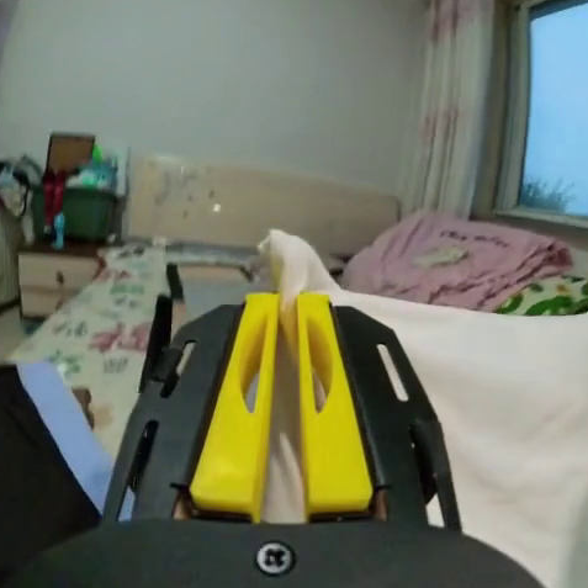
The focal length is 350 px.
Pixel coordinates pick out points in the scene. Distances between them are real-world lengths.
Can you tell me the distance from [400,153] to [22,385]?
135.45 inches

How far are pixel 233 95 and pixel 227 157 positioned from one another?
0.541 meters

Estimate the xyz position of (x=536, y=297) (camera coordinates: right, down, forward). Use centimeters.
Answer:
(99.6, 1.8, 122.1)

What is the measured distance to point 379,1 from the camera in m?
2.586

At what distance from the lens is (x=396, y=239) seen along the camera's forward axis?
78.67 inches

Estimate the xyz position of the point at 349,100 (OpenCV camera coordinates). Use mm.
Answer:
(517, -1760, 2849)

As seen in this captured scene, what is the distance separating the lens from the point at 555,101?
1.907 m

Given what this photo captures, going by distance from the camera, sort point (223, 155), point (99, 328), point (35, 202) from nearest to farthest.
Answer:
point (99, 328) → point (35, 202) → point (223, 155)

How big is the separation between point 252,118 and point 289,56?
0.678 meters

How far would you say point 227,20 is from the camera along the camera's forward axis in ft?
7.810

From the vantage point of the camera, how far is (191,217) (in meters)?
2.708

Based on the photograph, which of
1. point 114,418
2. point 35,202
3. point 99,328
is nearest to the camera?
point 114,418

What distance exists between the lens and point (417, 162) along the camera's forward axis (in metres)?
2.838

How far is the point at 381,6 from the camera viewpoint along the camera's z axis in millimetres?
2607

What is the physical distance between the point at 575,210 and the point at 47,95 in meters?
4.114

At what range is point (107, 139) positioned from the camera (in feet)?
7.942

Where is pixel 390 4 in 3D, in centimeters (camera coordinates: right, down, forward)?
(97.3, -283.4, 261.7)

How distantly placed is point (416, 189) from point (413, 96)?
0.972 meters

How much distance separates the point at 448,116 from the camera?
240.0cm

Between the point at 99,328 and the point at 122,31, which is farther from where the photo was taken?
the point at 122,31

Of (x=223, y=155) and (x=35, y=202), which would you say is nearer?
(x=35, y=202)

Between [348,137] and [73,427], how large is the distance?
314.7cm
